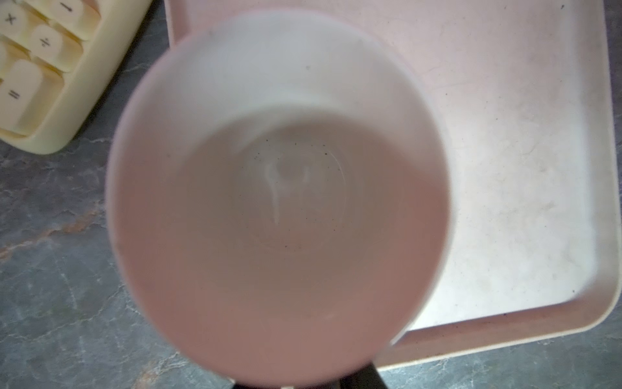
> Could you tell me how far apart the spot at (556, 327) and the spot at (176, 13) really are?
30.3 centimetres
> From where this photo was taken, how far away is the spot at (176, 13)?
12.8 centimetres
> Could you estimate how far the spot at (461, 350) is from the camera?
13.9 centimetres
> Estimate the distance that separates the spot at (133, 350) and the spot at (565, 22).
35.2 centimetres
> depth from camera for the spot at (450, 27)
14.5 centimetres
